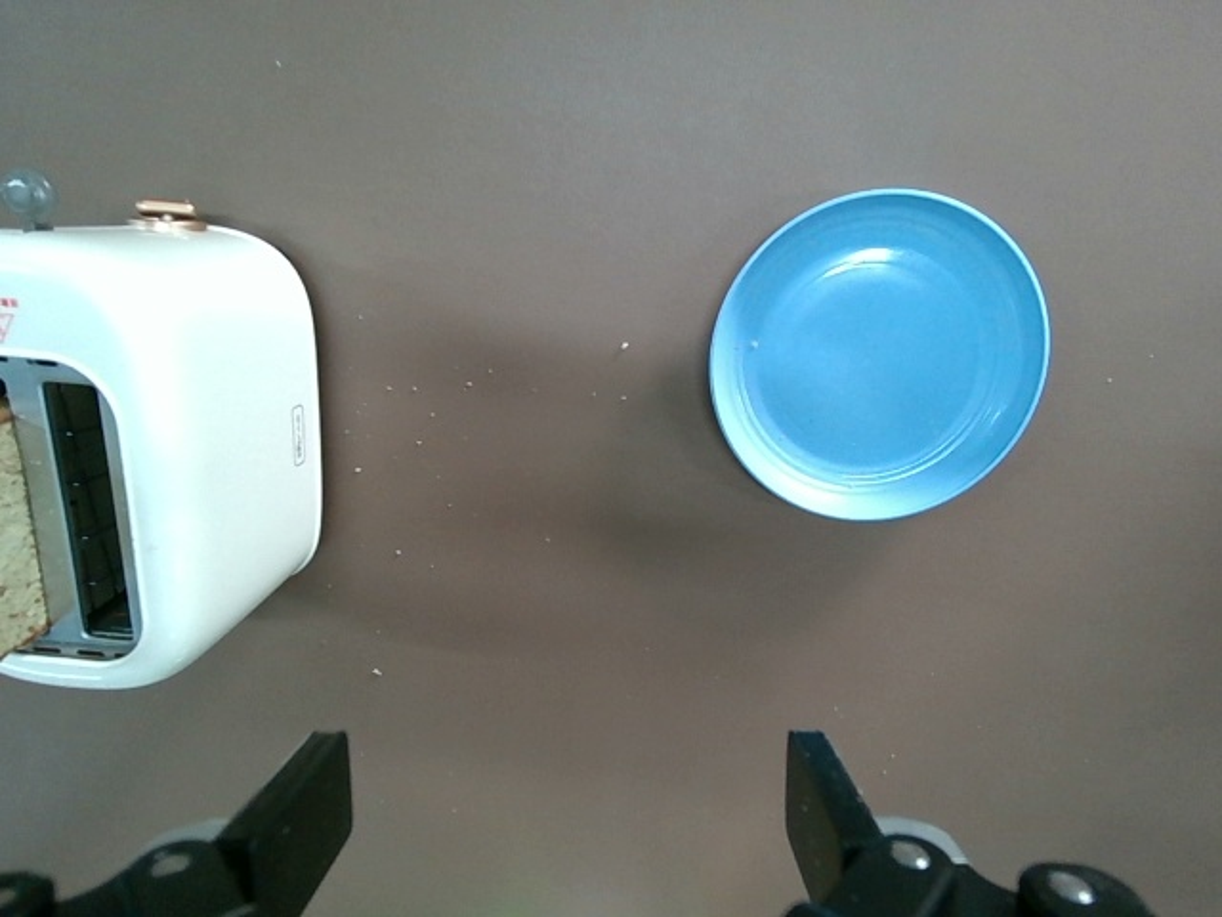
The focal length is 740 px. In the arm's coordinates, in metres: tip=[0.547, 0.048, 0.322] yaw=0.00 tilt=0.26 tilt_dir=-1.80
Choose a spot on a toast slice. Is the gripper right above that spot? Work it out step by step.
Toast slice: pixel (21, 543)
Spot straight below the gripper: (630, 391)
Gap right in the picture ≈ -0.278 m
Gap up in the picture ≈ -0.030 m
Picture right, in the arm's axes = (cos(yaw), sin(yaw)) = (cos(0.00), sin(0.00)) = (1.000, 0.000)
Picture up, in the arm's axes = (-sin(yaw), cos(yaw)) = (0.000, 1.000)
Move = gap right * picture right + gap up * picture up = -0.278 * (1.000, 0.000) + (-0.030) * (0.000, 1.000) = (-0.278, -0.030) m
Goal = tip + move = (0.547, 0.048) + (-0.278, -0.030) = (0.269, 0.018) m
Length of the move = sqrt((-0.278)^2 + (-0.030)^2) = 0.280 m
Lined up (within 0.02 m)? 0.280 >= 0.02, so no
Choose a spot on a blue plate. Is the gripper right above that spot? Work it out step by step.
Blue plate: pixel (877, 352)
Spot straight below the gripper: (630, 391)
Gap right in the picture ≈ 0.153 m
Gap up in the picture ≈ 0.025 m
Picture right, in the arm's axes = (cos(yaw), sin(yaw)) = (cos(0.00), sin(0.00)) = (1.000, 0.000)
Picture up, in the arm's axes = (-sin(yaw), cos(yaw)) = (0.000, 1.000)
Move = gap right * picture right + gap up * picture up = 0.153 * (1.000, 0.000) + 0.025 * (0.000, 1.000) = (0.153, 0.025) m
Goal = tip + move = (0.547, 0.048) + (0.153, 0.025) = (0.700, 0.073) m
Length of the move = sqrt(0.153^2 + 0.025^2) = 0.155 m
Lined up (within 0.02 m)? 0.155 >= 0.02, so no
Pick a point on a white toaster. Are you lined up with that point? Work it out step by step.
White toaster: pixel (193, 440)
Spot straight below the gripper: (630, 391)
Gap right in the picture ≈ -0.199 m
Gap up in the picture ≈ 0.013 m, after correcting for the viewing angle (in raw pixels, the point is below the landing spot)
Picture right, in the arm's axes = (cos(yaw), sin(yaw)) = (cos(0.00), sin(0.00)) = (1.000, 0.000)
Picture up, in the arm's axes = (-sin(yaw), cos(yaw)) = (0.000, 1.000)
Move = gap right * picture right + gap up * picture up = -0.199 * (1.000, 0.000) + 0.013 * (0.000, 1.000) = (-0.199, 0.013) m
Goal = tip + move = (0.547, 0.048) + (-0.199, 0.013) = (0.348, 0.061) m
Length of the move = sqrt((-0.199)^2 + 0.013^2) = 0.199 m
Lined up (within 0.02 m)? 0.199 >= 0.02, so no
